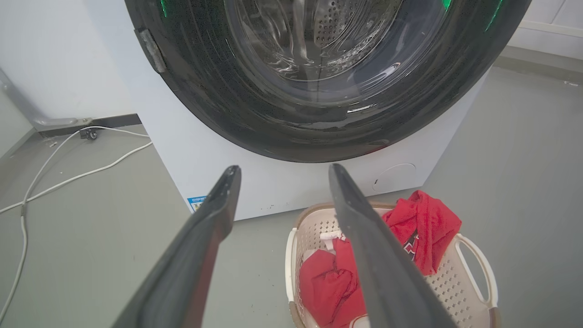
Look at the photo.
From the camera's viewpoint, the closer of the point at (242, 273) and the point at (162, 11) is the point at (162, 11).
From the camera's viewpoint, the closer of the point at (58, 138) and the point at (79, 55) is the point at (79, 55).
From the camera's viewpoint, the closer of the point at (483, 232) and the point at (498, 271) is the point at (498, 271).
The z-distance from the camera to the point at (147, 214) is 63.5 centimetres.
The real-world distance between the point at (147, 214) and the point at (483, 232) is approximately 90.8 centimetres.
